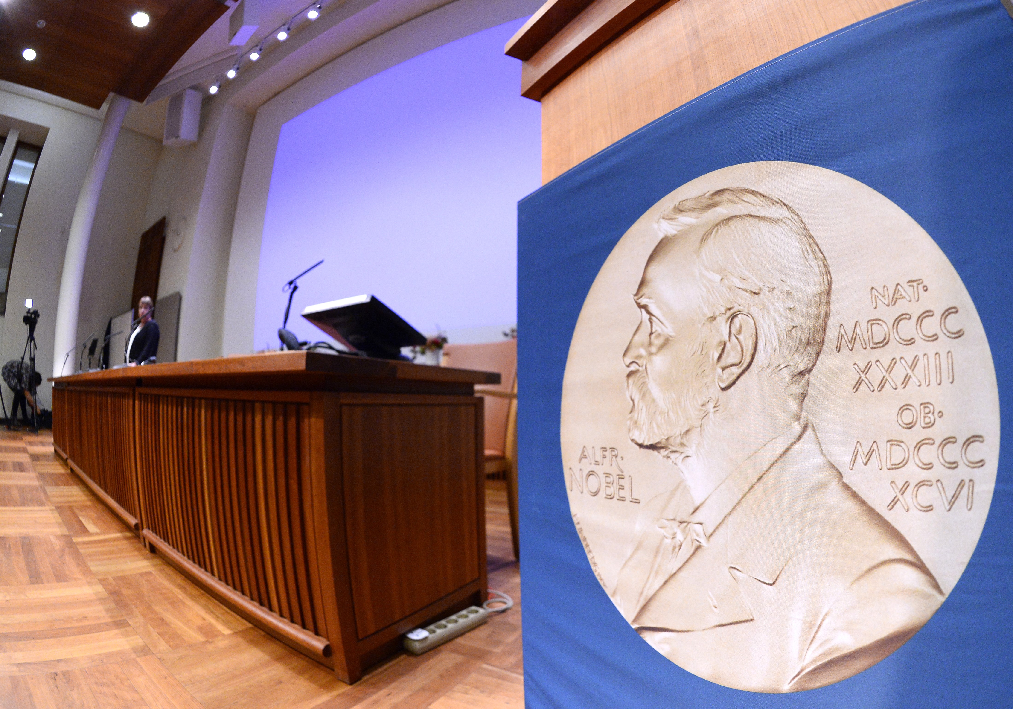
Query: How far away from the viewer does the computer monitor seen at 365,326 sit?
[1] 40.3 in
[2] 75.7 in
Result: 2
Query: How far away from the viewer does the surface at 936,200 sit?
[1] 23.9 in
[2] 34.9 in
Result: 1
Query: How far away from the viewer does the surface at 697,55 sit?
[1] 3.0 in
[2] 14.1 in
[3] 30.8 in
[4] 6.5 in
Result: 3
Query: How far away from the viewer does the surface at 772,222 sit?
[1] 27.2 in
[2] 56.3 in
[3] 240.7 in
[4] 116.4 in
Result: 1
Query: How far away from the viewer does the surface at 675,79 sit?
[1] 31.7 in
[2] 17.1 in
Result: 1
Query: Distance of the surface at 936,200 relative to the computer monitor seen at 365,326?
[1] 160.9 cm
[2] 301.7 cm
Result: 1
